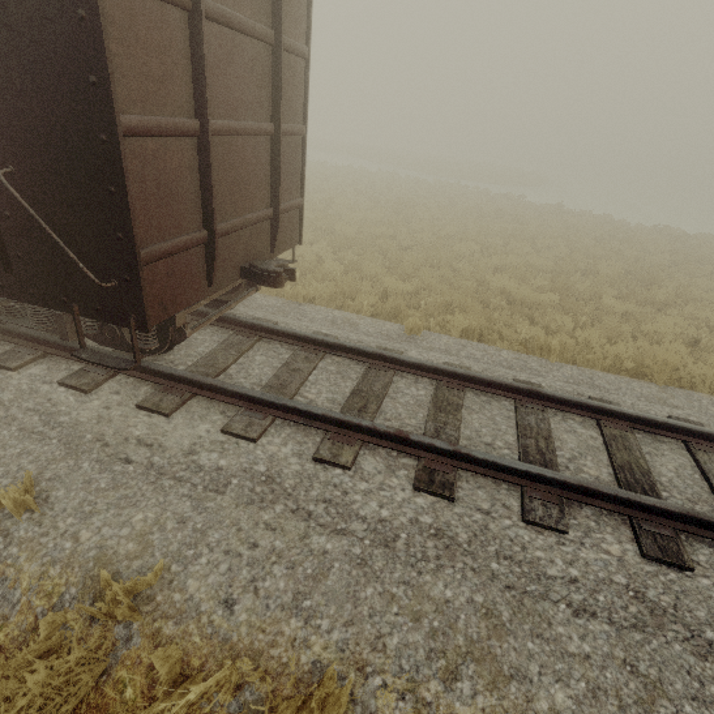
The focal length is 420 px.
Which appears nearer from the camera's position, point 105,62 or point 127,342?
point 105,62

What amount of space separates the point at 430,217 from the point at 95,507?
15.8 m

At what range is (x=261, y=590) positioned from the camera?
310 cm

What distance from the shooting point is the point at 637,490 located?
4.08 meters

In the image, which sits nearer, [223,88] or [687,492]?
[223,88]

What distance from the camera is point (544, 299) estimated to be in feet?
30.9

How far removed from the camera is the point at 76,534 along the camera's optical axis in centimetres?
335

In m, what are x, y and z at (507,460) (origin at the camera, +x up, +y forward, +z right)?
(-1.00, 4.00, 1.45)

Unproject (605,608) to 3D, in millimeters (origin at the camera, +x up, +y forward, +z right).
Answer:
(-1932, 3164, 1906)

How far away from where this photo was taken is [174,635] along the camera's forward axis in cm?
290

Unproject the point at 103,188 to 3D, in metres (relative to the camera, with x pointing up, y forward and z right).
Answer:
(1.22, 3.08, -1.83)

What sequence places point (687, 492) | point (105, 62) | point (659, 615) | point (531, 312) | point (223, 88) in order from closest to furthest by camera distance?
point (105, 62) < point (659, 615) < point (223, 88) < point (687, 492) < point (531, 312)

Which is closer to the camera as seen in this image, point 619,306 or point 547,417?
point 547,417

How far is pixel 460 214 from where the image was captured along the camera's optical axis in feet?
62.4

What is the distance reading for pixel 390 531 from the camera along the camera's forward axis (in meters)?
3.55

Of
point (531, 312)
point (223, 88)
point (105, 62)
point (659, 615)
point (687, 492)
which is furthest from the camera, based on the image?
point (531, 312)

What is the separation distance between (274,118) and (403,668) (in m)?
5.35

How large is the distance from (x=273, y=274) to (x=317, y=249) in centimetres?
712

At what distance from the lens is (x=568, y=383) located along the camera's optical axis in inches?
244

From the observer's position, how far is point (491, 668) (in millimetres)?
2784

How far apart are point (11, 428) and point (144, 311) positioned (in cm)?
212

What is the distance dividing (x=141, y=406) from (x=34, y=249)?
5.64 feet
